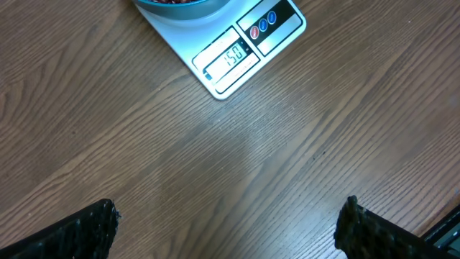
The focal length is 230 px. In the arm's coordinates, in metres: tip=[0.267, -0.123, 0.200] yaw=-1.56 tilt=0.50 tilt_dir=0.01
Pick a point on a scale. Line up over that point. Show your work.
Scale: at (226, 43)
Spot straight below the gripper: (229, 164)
Offset right in the image: about -0.006 m
Offset up in the image: about 0.149 m
Image right, in the arm's axes = (cos(yaw), sin(yaw)) = (cos(-1.56), sin(-1.56)) = (0.011, -1.000)
Image up, in the arm's axes = (-sin(yaw), cos(yaw)) = (1.000, 0.011)
Move = offset right * image right + offset up * image up = -0.006 * (0.011, -1.000) + 0.149 * (1.000, 0.011) = (0.149, 0.008) m
Target = tip + move = (0.267, -0.123) + (0.149, 0.008) = (0.416, -0.115) m
Length of the move = sqrt(0.149^2 + 0.008^2) = 0.149 m
Already lined up (within 0.02 m)? 0.149 >= 0.02, so no
